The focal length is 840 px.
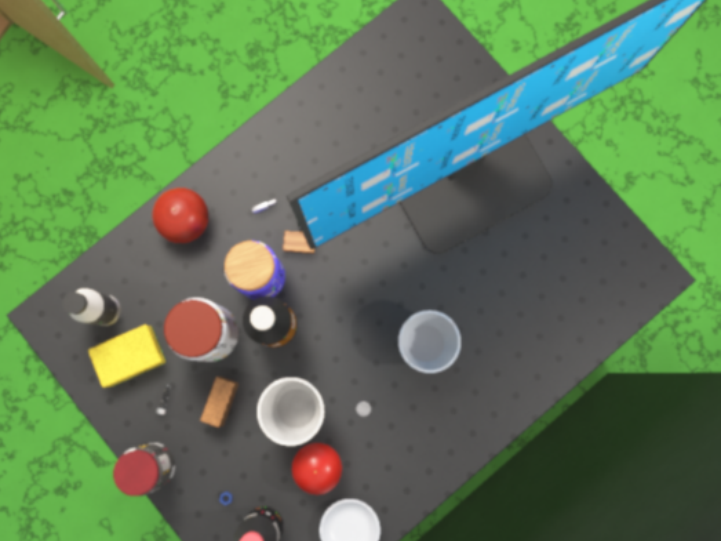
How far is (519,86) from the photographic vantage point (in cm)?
86.2

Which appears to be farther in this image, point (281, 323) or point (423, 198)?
point (423, 198)

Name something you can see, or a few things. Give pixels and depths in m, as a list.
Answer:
- jar (144, 469): 1.128 m
- bottle (258, 533): 1.097 m
- sponge (127, 356): 1.211 m

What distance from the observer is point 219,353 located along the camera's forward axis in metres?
1.176

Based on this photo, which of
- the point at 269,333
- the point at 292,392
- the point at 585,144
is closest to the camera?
the point at 269,333

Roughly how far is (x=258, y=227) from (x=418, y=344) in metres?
0.299

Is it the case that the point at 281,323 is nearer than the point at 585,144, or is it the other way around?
the point at 281,323

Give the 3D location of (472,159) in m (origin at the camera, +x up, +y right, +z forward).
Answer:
(0.150, 0.150, 1.126)

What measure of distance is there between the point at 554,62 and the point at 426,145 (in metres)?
0.156

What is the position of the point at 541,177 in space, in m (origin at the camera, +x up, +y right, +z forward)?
(0.141, 0.273, 1.267)

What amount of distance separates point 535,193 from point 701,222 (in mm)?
1136

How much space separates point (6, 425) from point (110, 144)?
2.562 feet

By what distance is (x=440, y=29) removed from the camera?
1307 mm

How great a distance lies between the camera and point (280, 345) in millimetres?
1231

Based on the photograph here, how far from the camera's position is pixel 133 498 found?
2.131 meters

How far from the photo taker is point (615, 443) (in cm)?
157.3

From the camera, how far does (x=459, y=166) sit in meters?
1.126

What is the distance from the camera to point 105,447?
7.042 ft
